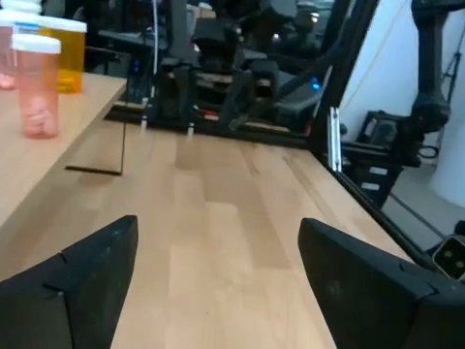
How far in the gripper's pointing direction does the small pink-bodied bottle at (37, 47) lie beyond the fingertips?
approx. 0.105 meters
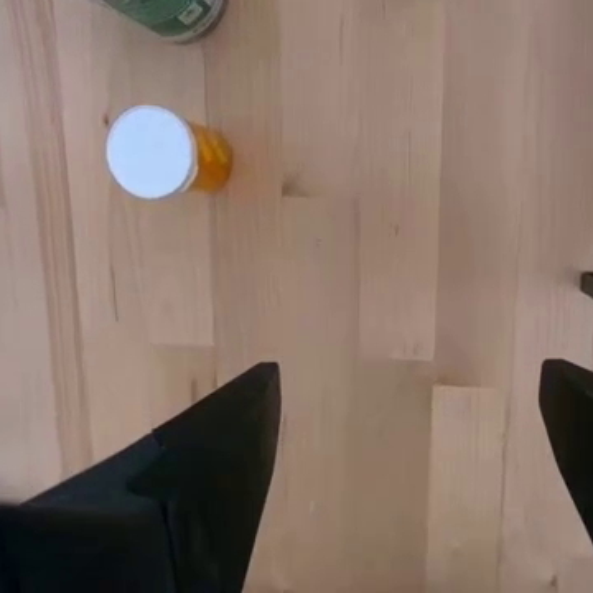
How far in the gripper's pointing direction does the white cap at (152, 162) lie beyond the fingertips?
approx. 0.166 meters
